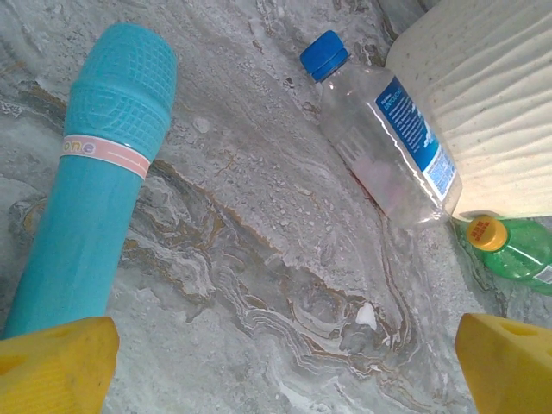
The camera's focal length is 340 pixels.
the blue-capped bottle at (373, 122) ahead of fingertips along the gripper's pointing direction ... 15.5 centimeters
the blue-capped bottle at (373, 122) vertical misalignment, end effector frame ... 2.6 centimeters up
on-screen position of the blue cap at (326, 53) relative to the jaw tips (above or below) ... above
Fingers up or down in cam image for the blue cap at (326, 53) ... up
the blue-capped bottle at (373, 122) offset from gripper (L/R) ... 5.8 centimeters to the right
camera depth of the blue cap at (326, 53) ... 22.6 centimeters
